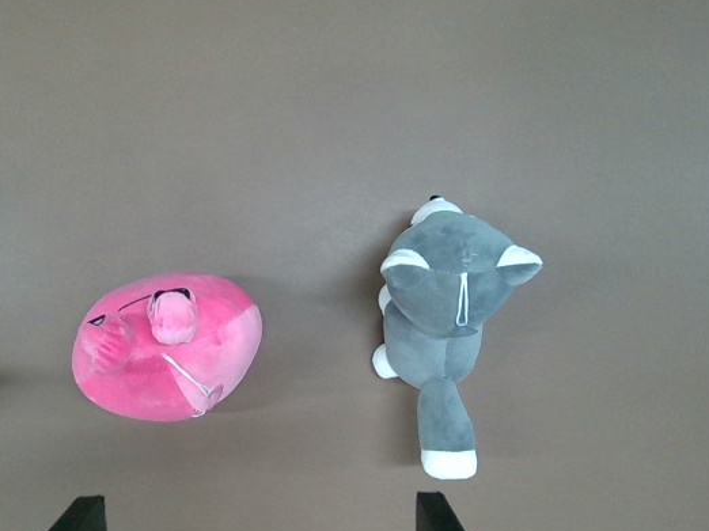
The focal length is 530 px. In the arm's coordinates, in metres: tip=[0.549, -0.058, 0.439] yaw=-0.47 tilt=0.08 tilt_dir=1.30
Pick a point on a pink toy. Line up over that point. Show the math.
Pink toy: at (165, 346)
Where the gripper would land: (290, 347)
Gap right in the picture ≈ -0.104 m
Gap up in the picture ≈ 0.018 m
Picture right, in the arm's axes = (cos(yaw), sin(yaw)) = (cos(-0.47), sin(-0.47)) = (0.892, -0.453)
Picture up, in the arm's axes = (-sin(yaw), cos(yaw)) = (0.453, 0.892)
Move = gap right · picture right + gap up · picture up = -0.104 · (0.892, -0.453) + 0.018 · (0.453, 0.892) = (-0.085, 0.063) m
New position = tip + move = (0.549, -0.058) + (-0.085, 0.063) = (0.464, 0.005) m
Length of the move = √((-0.085)² + 0.063²) = 0.106 m
Already lined up (within 0.02 m)? 0.106 ≥ 0.02, so no
